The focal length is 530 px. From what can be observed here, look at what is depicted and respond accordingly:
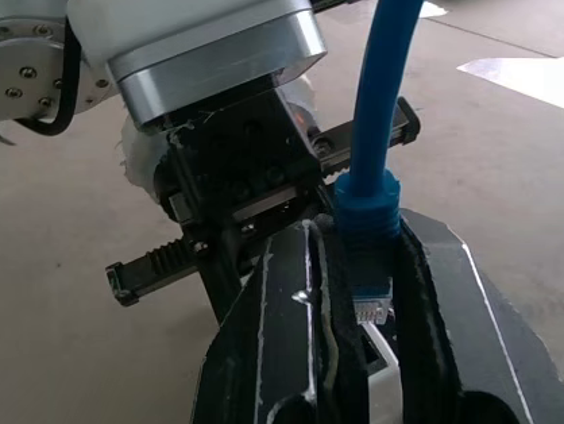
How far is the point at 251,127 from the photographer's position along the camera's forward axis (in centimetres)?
13.8

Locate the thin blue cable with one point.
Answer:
(378, 103)

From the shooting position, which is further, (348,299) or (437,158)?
(437,158)

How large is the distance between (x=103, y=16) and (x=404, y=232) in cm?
7.2

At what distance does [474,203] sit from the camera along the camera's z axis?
213 millimetres

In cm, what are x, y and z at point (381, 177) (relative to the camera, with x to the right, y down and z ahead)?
(1.5, -0.5, 7.7)

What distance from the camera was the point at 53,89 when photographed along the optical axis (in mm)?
194

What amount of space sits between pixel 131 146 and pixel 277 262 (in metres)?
0.102

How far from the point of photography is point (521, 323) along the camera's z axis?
66mm

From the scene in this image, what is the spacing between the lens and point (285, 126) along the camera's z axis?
139 mm

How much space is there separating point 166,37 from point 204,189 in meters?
0.044

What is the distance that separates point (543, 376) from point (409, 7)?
0.046 metres

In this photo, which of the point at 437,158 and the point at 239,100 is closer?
the point at 239,100

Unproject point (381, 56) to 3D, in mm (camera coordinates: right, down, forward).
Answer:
(13, -20, 66)

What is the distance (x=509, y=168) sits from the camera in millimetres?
223

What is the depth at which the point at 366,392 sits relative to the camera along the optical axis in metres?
0.066

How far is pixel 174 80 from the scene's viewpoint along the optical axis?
0.111 meters

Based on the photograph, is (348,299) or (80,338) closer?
(348,299)
